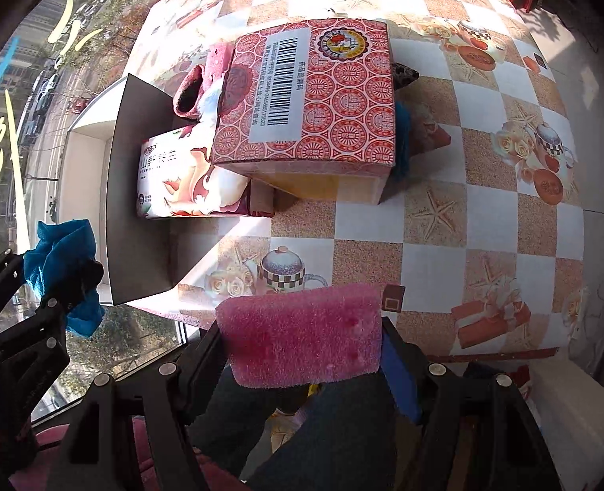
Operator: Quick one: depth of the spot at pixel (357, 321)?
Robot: 3.7 inches.
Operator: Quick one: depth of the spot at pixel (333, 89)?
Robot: 3.2 inches.
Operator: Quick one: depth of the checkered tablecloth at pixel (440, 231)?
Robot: 8.0 inches.
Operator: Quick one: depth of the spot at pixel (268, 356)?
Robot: 3.7 inches.
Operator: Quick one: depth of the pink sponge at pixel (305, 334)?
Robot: 3.7 inches.
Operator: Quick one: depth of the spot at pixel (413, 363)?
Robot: 2.9 inches.
